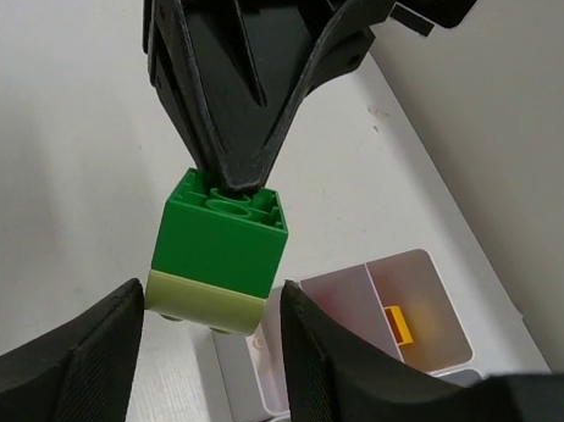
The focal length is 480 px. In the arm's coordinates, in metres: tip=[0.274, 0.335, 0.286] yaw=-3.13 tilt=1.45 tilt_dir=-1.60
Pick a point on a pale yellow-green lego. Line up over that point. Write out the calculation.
Pale yellow-green lego: pixel (178, 298)
Going straight down, the gripper lands at: (209, 291)
Offset right in the picture ≈ -0.013 m
Offset up in the picture ≈ -0.011 m
Picture right, in the arm's axes = (cos(yaw), sin(yaw)) = (cos(-3.13), sin(-3.13)) = (-1.000, -0.012)
Picture up, in the arm's axes = (-sin(yaw), cos(yaw)) = (0.012, -1.000)
Move = offset right * picture right + offset up * picture up = -0.013 * (-1.000, -0.012) + (-0.011) * (0.012, -1.000) = (0.013, 0.011) m
Target = tip + move = (0.274, 0.335) + (0.013, 0.011) = (0.287, 0.346) m
Length of the move = sqrt(0.013^2 + 0.011^2) = 0.017 m
Lined up already (within 0.02 m)? 0.017 < 0.02, so yes
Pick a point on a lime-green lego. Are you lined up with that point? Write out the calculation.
Lime-green lego: pixel (217, 240)
Going straight down, the gripper lands at: (209, 291)
Offset right in the picture ≈ -0.007 m
Offset up in the picture ≈ -0.001 m
Picture right, in the arm's axes = (cos(yaw), sin(yaw)) = (cos(-3.13), sin(-3.13)) = (-1.000, -0.012)
Picture up, in the arm's axes = (-sin(yaw), cos(yaw)) = (0.012, -1.000)
Move = offset right * picture right + offset up * picture up = -0.007 * (-1.000, -0.012) + (-0.001) * (0.012, -1.000) = (0.007, 0.001) m
Target = tip + move = (0.274, 0.335) + (0.007, 0.001) = (0.281, 0.336) m
Length of the move = sqrt(0.007^2 + 0.001^2) = 0.007 m
Lined up (within 0.02 m)? 0.007 < 0.02, so yes
